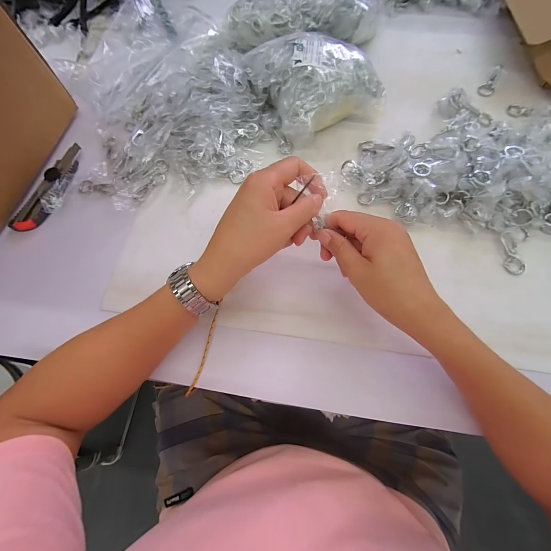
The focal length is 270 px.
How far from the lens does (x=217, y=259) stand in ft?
0.853

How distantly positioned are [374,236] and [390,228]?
0.051 ft

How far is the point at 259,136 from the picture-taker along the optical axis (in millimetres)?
430

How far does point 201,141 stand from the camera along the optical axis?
0.401 metres

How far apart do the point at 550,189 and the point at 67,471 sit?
613 mm

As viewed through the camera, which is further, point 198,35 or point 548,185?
point 198,35

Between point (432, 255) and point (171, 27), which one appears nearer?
point (432, 255)

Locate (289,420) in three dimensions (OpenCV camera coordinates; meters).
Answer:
(0.025, 0.260, 0.491)

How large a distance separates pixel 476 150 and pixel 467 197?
0.277ft

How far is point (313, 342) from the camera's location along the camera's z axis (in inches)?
13.79

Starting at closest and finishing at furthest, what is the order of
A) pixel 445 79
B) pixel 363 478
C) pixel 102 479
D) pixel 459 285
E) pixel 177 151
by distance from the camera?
pixel 363 478, pixel 459 285, pixel 177 151, pixel 445 79, pixel 102 479

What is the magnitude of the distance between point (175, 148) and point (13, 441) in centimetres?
37.0

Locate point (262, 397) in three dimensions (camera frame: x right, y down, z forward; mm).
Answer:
(-16, 149, 334)

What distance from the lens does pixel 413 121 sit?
44.2 centimetres

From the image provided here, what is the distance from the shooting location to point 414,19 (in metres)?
0.515

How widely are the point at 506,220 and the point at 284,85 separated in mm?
358

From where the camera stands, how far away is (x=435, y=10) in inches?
20.32

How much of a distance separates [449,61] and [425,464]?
0.683 metres

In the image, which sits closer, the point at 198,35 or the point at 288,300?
the point at 288,300

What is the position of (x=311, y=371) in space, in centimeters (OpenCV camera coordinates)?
(4.5, 12.0, 34.4)

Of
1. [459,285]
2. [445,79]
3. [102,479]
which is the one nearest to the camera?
[459,285]

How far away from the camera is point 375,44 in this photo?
1.633ft

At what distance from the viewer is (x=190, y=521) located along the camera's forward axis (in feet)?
0.702
